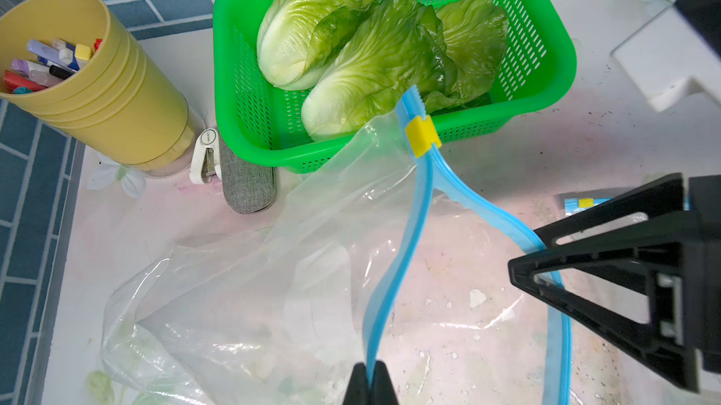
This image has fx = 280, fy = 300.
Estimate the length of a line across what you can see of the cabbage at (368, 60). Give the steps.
Physical size ≈ 13.4 cm
Edges: (317, 82), (442, 30)
Size in pixels = sqrt((442 - 317)^2 + (82 - 30)^2) = 135 px
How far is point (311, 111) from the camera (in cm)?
30.7
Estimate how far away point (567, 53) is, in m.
0.289
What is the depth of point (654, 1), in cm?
43.9
